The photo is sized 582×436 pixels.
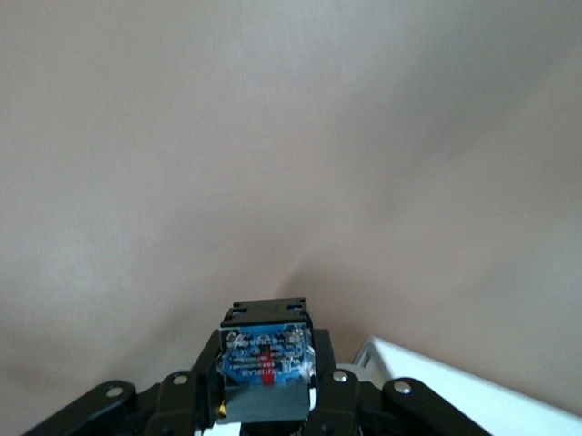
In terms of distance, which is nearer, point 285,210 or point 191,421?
point 191,421

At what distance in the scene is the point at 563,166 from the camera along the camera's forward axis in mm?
341

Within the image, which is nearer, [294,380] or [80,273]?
[294,380]

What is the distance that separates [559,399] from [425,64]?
0.41m

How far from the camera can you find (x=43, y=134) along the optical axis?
11.68 inches

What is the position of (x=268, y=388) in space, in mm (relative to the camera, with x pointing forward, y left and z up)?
(131, 9, -63)

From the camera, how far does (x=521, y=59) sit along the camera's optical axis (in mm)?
313

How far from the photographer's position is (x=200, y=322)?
35.0 cm

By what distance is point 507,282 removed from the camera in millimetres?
368

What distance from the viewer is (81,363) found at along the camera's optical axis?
1.147 feet

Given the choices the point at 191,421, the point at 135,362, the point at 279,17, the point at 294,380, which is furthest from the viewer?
the point at 135,362

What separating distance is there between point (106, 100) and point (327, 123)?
0.19 metres

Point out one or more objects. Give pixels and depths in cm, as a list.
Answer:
- button (265,372): 13.1 cm

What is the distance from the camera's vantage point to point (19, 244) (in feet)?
1.04

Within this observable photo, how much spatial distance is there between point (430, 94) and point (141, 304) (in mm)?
335

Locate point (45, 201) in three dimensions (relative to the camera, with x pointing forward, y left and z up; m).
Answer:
(0.309, 0.220, 0.016)

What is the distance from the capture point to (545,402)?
41.0 centimetres

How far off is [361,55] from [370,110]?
4.6 cm
